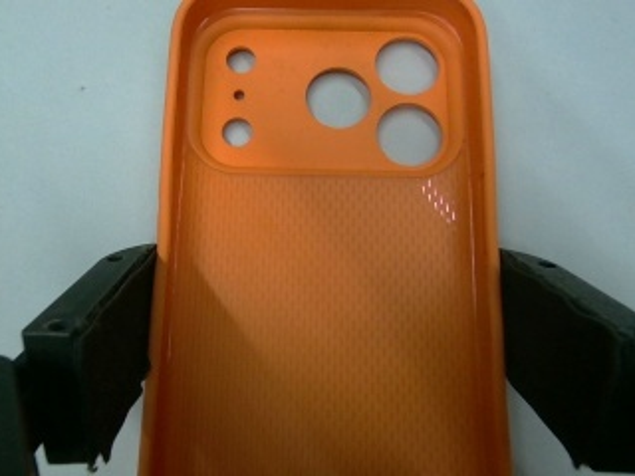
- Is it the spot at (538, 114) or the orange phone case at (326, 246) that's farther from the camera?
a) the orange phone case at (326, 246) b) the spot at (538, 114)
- b)
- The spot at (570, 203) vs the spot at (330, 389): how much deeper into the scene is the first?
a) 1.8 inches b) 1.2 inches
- b)
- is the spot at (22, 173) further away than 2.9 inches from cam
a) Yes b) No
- a)
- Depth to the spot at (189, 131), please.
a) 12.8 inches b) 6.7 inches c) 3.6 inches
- c)
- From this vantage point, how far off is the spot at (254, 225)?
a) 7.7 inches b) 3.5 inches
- b)
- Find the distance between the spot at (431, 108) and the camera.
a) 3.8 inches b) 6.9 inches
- a)
